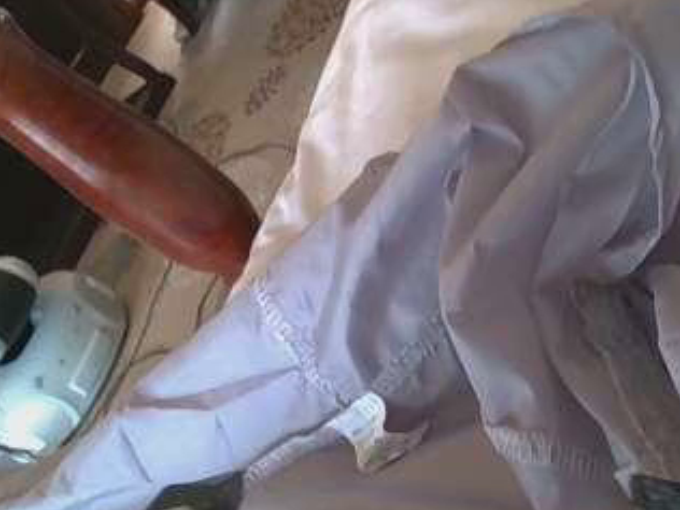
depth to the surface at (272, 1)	132 inches
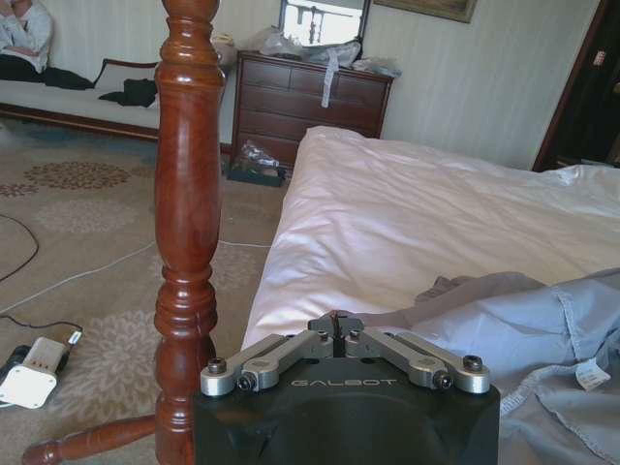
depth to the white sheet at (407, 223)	27 inches
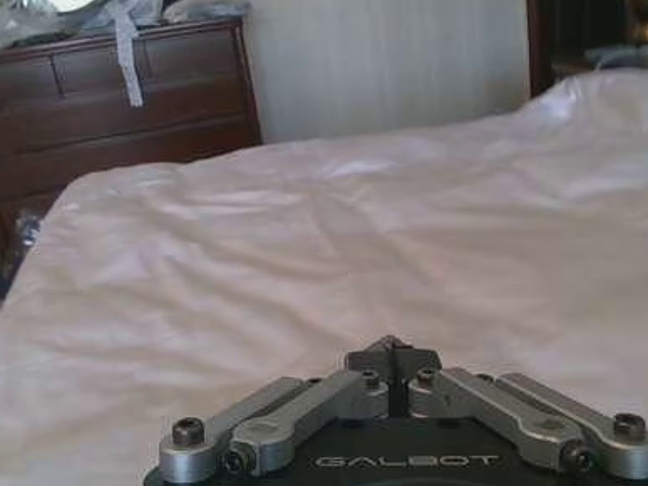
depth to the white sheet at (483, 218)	35 inches
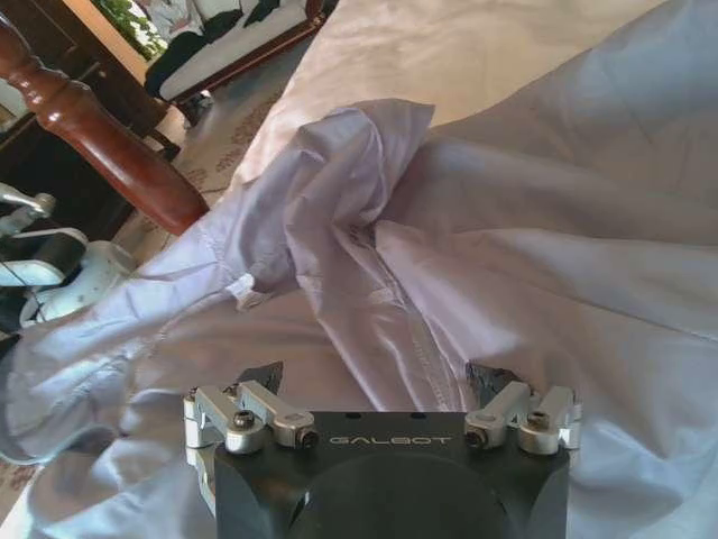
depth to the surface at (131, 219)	120 inches
